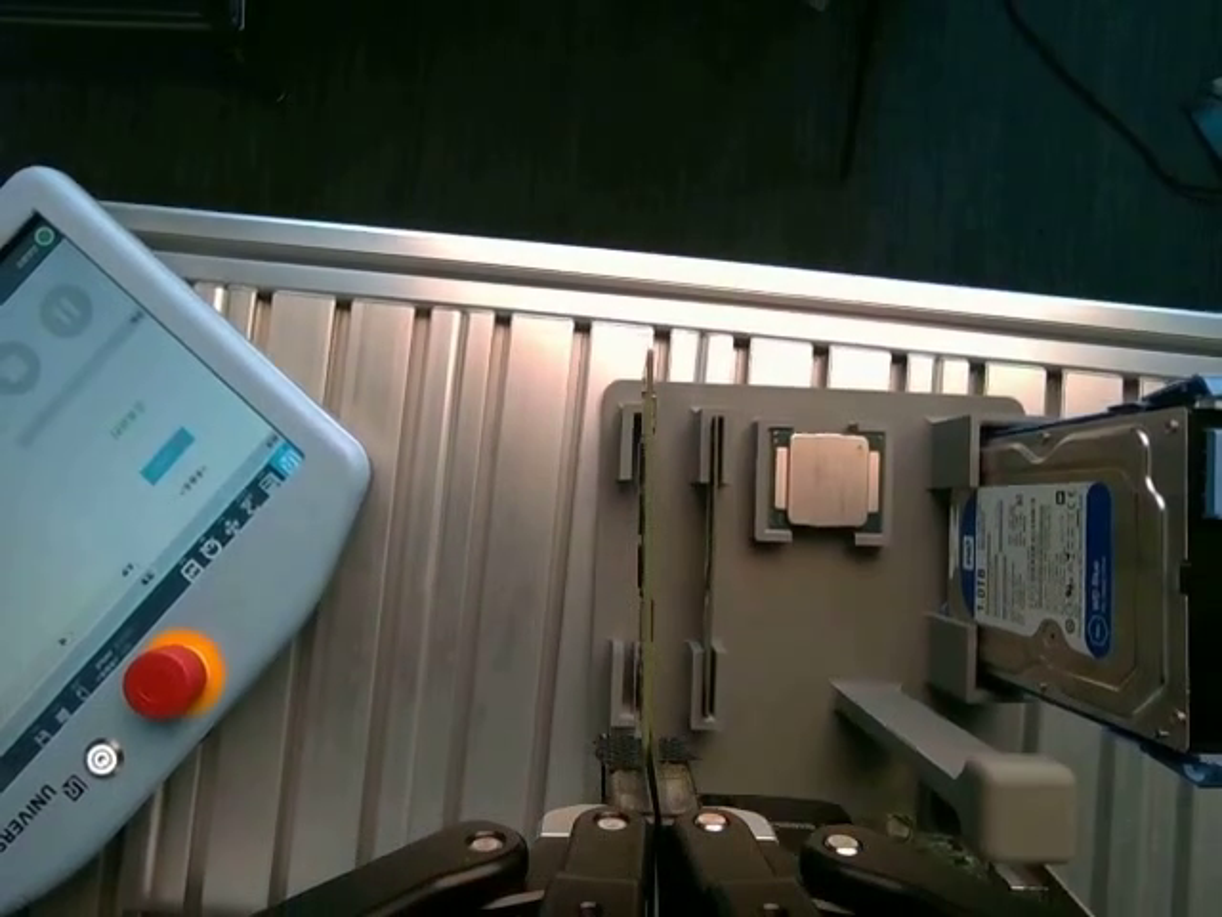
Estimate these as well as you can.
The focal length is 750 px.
(1) teleop here, will the square silver processor at (825, 467) fit between the pads at 9.3 cm open? Yes or no?
Solution: Yes
(2) Need to know the nearer one: the hard drive at (1089, 533) or the square silver processor at (825, 467).
Solution: The hard drive
